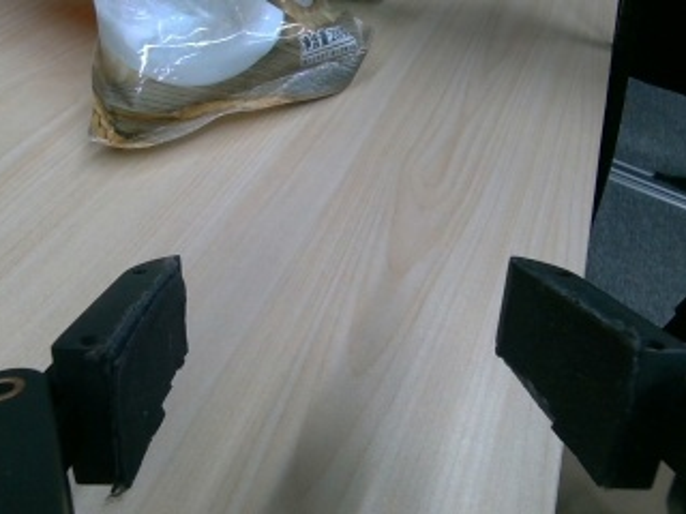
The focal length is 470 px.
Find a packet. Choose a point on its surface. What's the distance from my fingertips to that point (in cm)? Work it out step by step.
Where the fingertips would meet: pixel (342, 288), depth ~ 11.4 cm
Packet: pixel (200, 58), depth ~ 19.2 cm
Ahead = object depth - fingertip depth = 19.2 - 11.4 = 7.8 cm
Right of the fingertips ~ -5.2 cm
Down from the fingertips ~ -9.0 cm
Straight-line distance = sqrt(ahead**2 + right**2 + down**2) = sqrt(7.8**2 + (-5.2)**2 + (-9.0)**2) = 13.0 cm
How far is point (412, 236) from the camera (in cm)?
18.7
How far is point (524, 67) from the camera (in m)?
0.27
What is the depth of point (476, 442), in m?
0.14
